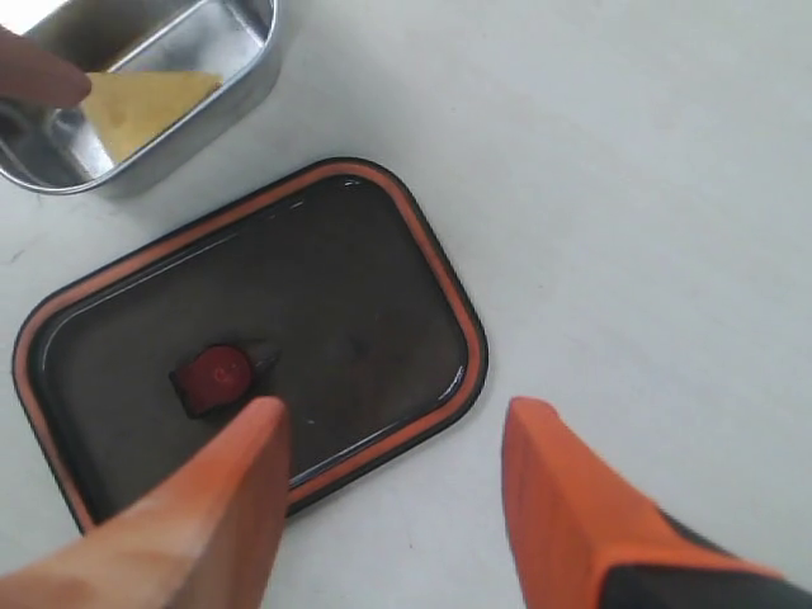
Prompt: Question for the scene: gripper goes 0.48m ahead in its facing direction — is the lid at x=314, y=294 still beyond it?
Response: no

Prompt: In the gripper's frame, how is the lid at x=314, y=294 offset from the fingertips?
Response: left by 4.5cm, down by 5.2cm and forward by 20.5cm

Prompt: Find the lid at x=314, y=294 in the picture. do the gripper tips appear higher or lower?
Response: lower

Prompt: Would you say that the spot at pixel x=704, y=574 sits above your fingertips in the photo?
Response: no

